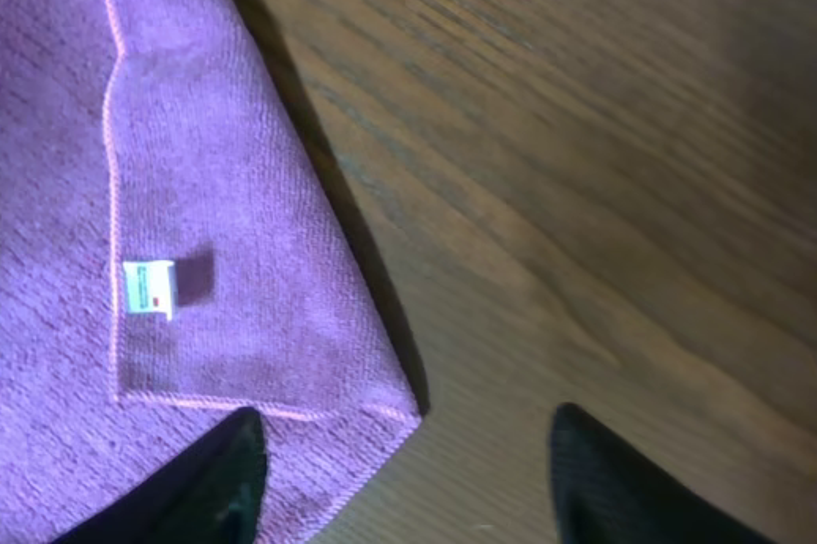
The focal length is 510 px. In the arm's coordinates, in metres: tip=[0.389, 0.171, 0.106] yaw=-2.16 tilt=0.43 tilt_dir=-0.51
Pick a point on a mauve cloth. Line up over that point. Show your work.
Mauve cloth: at (101, 150)
Where the gripper would land: (411, 344)
Offset right in the picture ≈ -0.130 m
Offset up in the picture ≈ 0.080 m
Picture right, in the arm's axes = (cos(yaw), sin(yaw)) = (cos(-2.16), sin(-2.16)) = (-0.556, -0.831)
Picture up, in the arm's axes = (-sin(yaw), cos(yaw)) = (0.831, -0.556)
Move = offset right × picture right + offset up × picture up = -0.130 × (-0.556, -0.831) + 0.080 × (0.831, -0.556) = (0.139, 0.064) m
Goal = tip + move = (0.389, 0.171) + (0.139, 0.064) = (0.528, 0.235) m
Distance to move = √(0.139² + 0.064²) = 0.153 m
Lined up before the move (within 0.02 m)? 0.153 ≥ 0.02, so no
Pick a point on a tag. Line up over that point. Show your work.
Tag: at (150, 284)
Where the gripper would land: (411, 344)
Offset right in the picture ≈ -0.108 m
Offset up in the picture ≈ 0.024 m
Picture right, in the arm's axes = (cos(yaw), sin(yaw)) = (cos(-2.16), sin(-2.16)) = (-0.556, -0.831)
Picture up, in the arm's axes = (-sin(yaw), cos(yaw)) = (0.831, -0.556)
Move = offset right × picture right + offset up × picture up = -0.108 × (-0.556, -0.831) + 0.024 × (0.831, -0.556) = (0.080, 0.076) m
Goal = tip + move = (0.389, 0.171) + (0.080, 0.076) = (0.469, 0.247) m
Distance to move = √(0.080² + 0.076²) = 0.110 m
Lined up before the move (within 0.02 m)? 0.110 ≥ 0.02, so no
